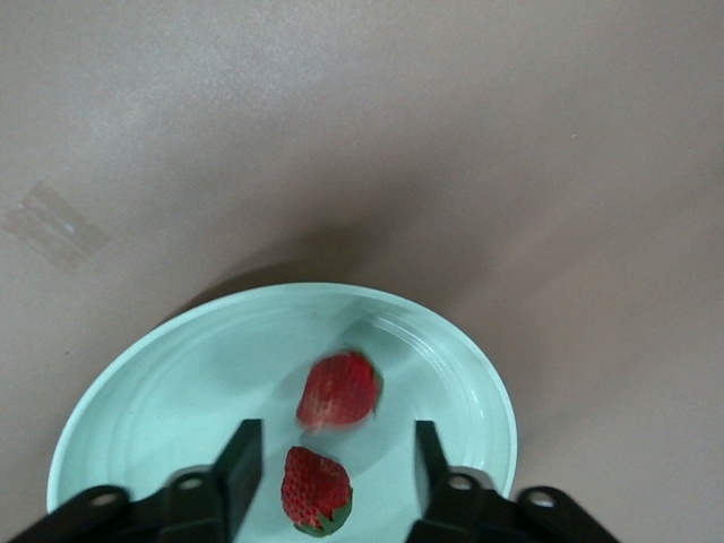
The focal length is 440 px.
(1) Quick one: the point at 436,58 or the point at 605,373, which is farther out from the camera?
Solution: The point at 605,373.
(2) Estimate the distance that separates the point at 294,66 and the point at 457,222. I need it in centimeters.
Solution: 9.1 cm.
(3) Depth to the point at 160,438, please. I need it in centimeters.
Solution: 18.6 cm.
(4) how far is the point at 387,33 from the point at 160,438 in real life
I need it in centimeters.
Solution: 18.8 cm.
